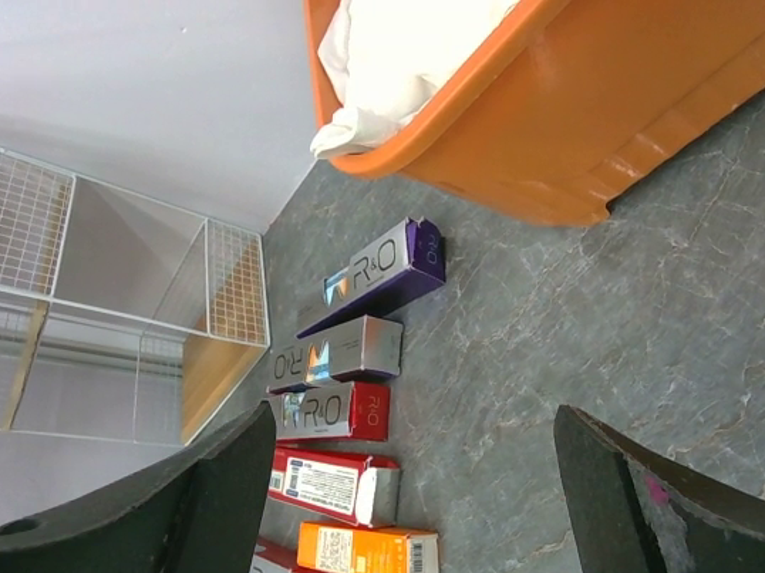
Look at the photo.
[INFO] gripper tip distance to the red toothpaste carton @ column 349, row 486: 12.8 inches
[INFO] side offset from the gripper to the orange toothpaste carton @ column 387, row 558: 0.9 inches left
[INFO] remaining TCP advance to the orange toothpaste carton @ column 387, row 558: 2.5 inches
